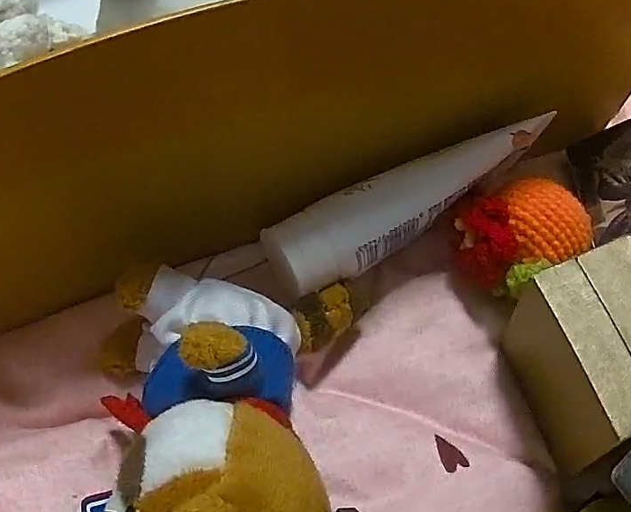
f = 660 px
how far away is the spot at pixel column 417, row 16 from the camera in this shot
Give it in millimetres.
173 millimetres
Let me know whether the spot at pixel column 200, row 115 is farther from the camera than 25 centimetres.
no
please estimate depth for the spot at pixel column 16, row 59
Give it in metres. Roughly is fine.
0.19 metres
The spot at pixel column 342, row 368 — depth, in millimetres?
225 millimetres
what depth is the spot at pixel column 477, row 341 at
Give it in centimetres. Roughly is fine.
23 centimetres
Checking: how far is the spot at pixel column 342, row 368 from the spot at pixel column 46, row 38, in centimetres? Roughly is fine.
15 centimetres
